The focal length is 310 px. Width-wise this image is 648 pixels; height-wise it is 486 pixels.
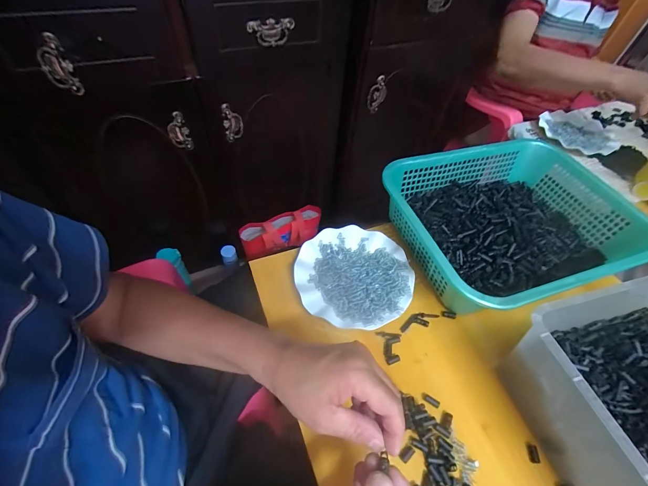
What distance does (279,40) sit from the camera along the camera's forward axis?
58.3 centimetres

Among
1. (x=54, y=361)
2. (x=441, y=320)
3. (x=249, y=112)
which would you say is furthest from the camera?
(x=249, y=112)

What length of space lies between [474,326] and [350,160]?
1.955 ft

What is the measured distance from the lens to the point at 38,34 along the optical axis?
1.448 feet

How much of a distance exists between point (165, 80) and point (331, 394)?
0.613 metres

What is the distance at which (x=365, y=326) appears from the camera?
437mm

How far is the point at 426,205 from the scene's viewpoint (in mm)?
562

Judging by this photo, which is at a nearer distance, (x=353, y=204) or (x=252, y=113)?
(x=252, y=113)

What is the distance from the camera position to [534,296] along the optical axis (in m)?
0.394

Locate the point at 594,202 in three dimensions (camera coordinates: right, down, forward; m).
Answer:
(0.497, -0.075, 0.571)

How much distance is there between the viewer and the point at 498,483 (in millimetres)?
358

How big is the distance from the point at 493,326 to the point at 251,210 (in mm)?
732

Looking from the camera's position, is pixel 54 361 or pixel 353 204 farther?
pixel 353 204

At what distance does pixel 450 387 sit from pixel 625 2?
154.6 centimetres

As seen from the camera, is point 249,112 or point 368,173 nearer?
point 249,112

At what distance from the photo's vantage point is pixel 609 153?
29.76 inches

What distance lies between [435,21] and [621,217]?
54.9cm

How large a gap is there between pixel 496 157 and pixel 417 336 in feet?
1.330

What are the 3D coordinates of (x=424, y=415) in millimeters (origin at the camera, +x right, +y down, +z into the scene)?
(125, 215, 385)

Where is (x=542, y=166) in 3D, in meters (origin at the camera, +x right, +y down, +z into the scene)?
(0.442, -0.155, 0.628)

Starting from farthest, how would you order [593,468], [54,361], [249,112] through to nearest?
1. [249,112]
2. [593,468]
3. [54,361]

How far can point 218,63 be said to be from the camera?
602mm

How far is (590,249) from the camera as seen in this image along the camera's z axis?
55.8cm
